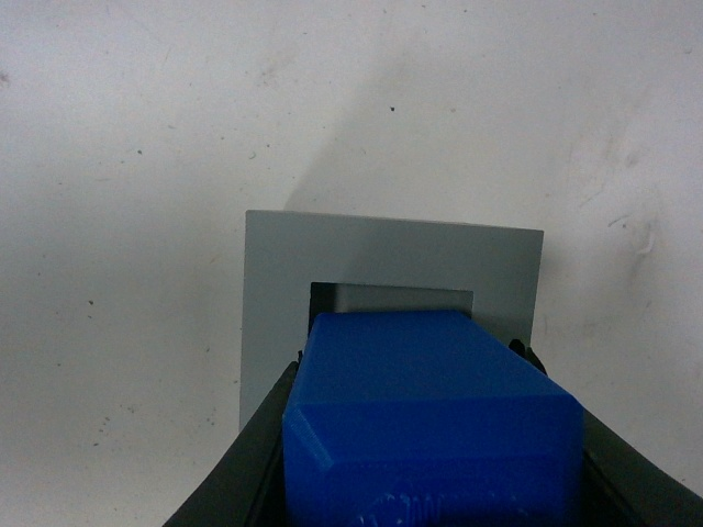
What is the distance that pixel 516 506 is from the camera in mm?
62

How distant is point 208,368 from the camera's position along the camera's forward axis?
209 millimetres

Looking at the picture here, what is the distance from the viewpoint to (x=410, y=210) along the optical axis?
205 millimetres

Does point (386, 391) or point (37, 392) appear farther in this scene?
point (37, 392)

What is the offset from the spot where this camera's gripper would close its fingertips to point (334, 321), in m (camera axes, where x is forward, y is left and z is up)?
(0.020, 0.013, 0.008)

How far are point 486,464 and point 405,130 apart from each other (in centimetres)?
16.7

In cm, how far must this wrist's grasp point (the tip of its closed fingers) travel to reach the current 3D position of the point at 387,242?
4.2

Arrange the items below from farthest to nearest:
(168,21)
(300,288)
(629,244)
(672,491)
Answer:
(629,244)
(168,21)
(300,288)
(672,491)

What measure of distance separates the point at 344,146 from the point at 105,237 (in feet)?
0.38

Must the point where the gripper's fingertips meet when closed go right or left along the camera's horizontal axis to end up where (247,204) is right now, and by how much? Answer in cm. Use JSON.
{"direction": "left", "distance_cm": 5.6}

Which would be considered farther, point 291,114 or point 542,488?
point 291,114

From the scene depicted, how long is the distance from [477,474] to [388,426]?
0.01 m

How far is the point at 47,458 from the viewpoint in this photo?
0.682 feet

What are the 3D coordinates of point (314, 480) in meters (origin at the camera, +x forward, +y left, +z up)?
(0.062, 0.005, -0.030)

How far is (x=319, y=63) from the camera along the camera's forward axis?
19.5 cm

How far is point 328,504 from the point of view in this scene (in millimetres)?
61

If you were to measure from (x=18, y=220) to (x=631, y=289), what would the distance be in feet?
0.97

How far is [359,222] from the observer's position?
129 millimetres

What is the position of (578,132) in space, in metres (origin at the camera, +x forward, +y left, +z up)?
(0.206, -0.107, 0.065)

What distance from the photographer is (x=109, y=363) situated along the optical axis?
205 millimetres

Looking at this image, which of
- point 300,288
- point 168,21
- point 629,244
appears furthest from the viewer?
point 629,244

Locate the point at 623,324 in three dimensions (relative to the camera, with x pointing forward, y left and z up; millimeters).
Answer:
(224, -140, -29)

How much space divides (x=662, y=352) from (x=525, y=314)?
0.15 meters

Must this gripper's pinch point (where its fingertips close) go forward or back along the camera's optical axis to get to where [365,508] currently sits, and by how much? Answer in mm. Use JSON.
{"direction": "back", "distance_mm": 40}

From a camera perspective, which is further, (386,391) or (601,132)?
(601,132)

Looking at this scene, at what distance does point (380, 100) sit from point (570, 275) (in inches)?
4.94

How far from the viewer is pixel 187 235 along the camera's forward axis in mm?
200
